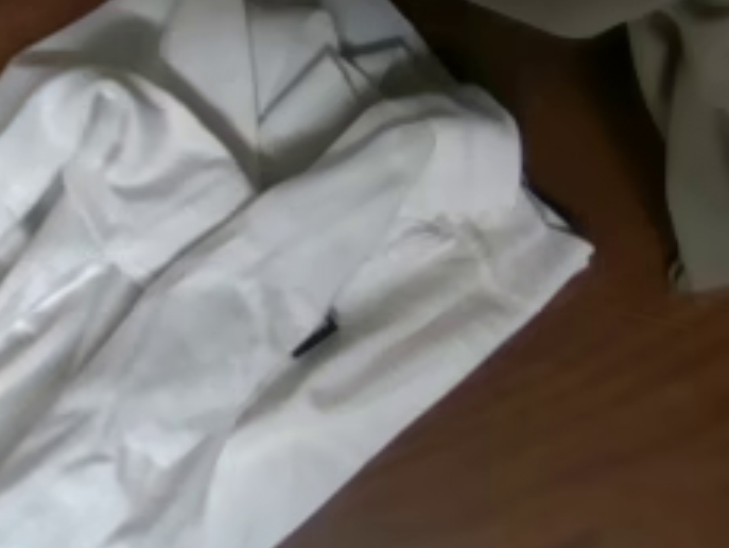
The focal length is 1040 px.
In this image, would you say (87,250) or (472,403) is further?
(472,403)

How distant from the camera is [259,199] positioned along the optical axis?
11.58 inches

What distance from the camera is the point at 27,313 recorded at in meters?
0.30

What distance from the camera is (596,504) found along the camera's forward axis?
322mm

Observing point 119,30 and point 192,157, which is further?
point 119,30

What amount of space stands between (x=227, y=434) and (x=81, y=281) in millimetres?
63

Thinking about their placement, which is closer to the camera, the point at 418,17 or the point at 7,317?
the point at 7,317

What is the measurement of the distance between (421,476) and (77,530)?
10.6 centimetres

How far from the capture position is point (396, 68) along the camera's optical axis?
0.33 meters

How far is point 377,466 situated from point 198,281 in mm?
82

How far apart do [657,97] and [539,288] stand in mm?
65

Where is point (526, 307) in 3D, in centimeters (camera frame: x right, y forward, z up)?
(4.5, 31.2, -1.0)

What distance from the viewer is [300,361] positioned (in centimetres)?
30.1

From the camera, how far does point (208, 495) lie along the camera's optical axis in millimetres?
290

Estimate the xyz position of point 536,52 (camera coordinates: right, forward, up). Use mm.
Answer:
(49, 333, 66)

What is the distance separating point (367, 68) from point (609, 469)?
14.1 centimetres

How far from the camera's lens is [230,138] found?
1.005ft

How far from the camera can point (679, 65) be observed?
25.2 centimetres

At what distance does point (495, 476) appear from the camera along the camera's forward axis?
1.055 ft

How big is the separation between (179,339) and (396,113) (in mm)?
92

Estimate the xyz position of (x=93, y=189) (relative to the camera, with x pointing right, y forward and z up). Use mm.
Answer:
(-78, 293, 25)
